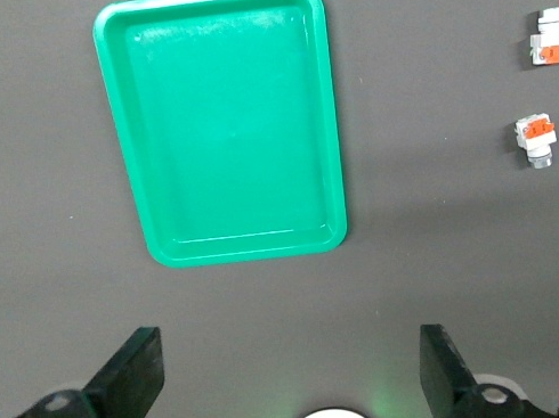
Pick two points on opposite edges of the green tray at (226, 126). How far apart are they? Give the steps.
Real span ≈ 26.9 cm
Edge pixels: (118, 139), (336, 112)
Span in the image = √((336 - 118)² + (139 - 112)²) = 220 px
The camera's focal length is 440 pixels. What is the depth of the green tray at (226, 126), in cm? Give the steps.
Depth = focal length × real span / span in the image = 440 × 26.9 / 220 = 53.8 cm
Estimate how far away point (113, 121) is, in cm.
55.7
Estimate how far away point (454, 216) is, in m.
0.602
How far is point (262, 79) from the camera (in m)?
0.542
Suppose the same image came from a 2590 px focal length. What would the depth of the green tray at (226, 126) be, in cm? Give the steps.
Depth = focal length × real span / span in the image = 2590 × 26.9 / 220 = 316.7 cm
